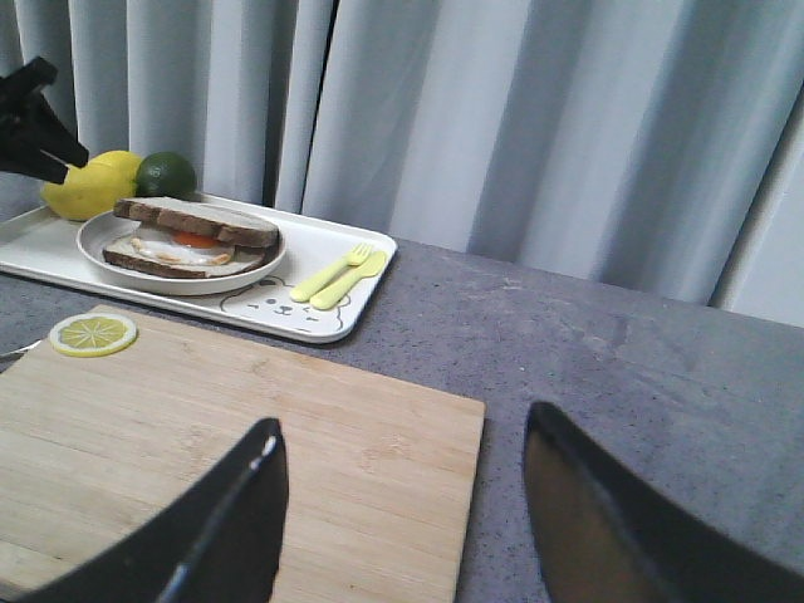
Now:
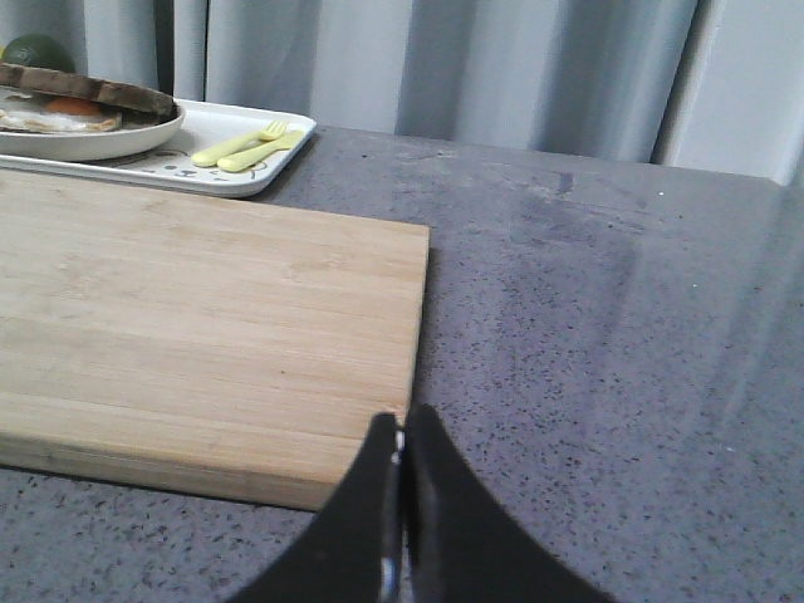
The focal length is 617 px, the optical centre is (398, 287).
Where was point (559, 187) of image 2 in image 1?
[613, 338]
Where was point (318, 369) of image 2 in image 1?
[379, 585]
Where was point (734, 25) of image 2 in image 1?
[801, 194]
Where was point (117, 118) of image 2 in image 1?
[231, 250]
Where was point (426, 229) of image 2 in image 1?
[482, 405]
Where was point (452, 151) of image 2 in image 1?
[517, 280]
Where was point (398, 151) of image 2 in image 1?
[468, 278]
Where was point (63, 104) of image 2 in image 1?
[189, 237]
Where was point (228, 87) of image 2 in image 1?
[323, 198]
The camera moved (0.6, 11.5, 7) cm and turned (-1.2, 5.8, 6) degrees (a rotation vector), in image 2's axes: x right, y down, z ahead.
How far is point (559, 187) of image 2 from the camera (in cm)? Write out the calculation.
In image 1: (613, 338)
Lens distortion: small
Without the rotation = (613, 338) rotated by (1.2, -5.8, -6) degrees = (548, 305)
Shift in y = 305 - 187 = 118 px
Pixels from centre = 305 - 287 = 18 px
Depth = (focal length × move down - pixels from centre × move ahead) / shift = (617 × 11.5 - 18 × 7) / 118 = (7095.5 - 126) / 118 = 6969.5 / 118 = 59.1 cm
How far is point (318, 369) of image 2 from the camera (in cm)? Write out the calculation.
In image 1: (379, 585)
Lens distortion: small
Without the rotation = (379, 585) rotated by (1.2, -5.8, -6) degrees = (347, 574)
Shift in y = 574 - 369 = 205 px
Pixels from centre = 574 - 287 = 287 px
Depth = (focal length × move down - pixels from centre × move ahead) / shift = (617 × 11.5 - 287 × 7) / 205 = (7095.5 - 2009) / 205 = 5086.5 / 205 = 24.8 cm
